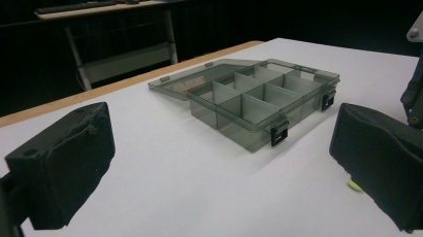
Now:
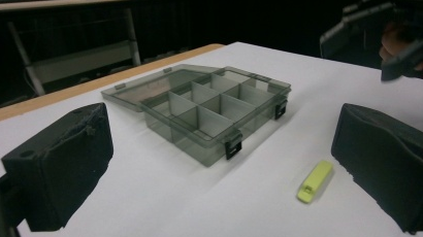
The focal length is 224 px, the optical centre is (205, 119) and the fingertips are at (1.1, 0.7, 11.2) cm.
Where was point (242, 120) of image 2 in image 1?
[289, 107]
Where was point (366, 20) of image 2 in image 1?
out of view
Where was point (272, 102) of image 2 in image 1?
[320, 91]
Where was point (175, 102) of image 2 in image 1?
[220, 91]
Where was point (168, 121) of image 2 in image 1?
[214, 107]
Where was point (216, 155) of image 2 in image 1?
[261, 141]
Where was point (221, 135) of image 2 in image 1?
[267, 121]
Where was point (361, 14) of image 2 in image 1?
out of view
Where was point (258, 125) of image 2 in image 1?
[303, 115]
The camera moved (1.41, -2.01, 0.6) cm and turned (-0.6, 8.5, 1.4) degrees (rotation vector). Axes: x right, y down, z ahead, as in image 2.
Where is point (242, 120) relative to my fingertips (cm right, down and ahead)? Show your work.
Match in image 1: (289, 107)
Lens distortion: small
Without the rotation = (289, 107) rotated by (0.6, -8.5, -1.4) degrees = (253, 104)
Shift in y = 104 - 120 = -16 px
Pixels from centre = 104 - 119 = -15 px
Depth = (focal length * move down - pixels from centre * move ahead) / shift = (224 * (-2.01) - (-15) * 0.6) / (-16) = (-450.24 - (-9)) / (-16) = -441.24 / (-16) = 27.6 cm
Right of the camera = (x - centre x) * depth / focal length = (242 - 205) * 27.6 / 224 = 4.6 cm
Down from the camera = (y - centre y) * depth / focal length = (120 - 119) * 27.6 / 224 = 0.1 cm
From the fingertips = (right, down, depth) - fingertips = (4.6, 0.1, 27.6) - (1.1, 0.7, 11.2) = (3.5, -0.6, 16.4) cm
Between the fingers? no
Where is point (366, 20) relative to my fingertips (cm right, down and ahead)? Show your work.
Match in image 1: out of view, so can't triangulate
Depth by eye ≈ 24.9 cm
Right of the camera ≈ 18.2 cm
Down from the camera ≈ -11.2 cm
From the fingertips = (right, down, depth) - fingertips = (18.2, -11.2, 24.9) - (1.1, 0.7, 11.2) = (17.1, -11.9, 13.7) cm
Between the fingers? no
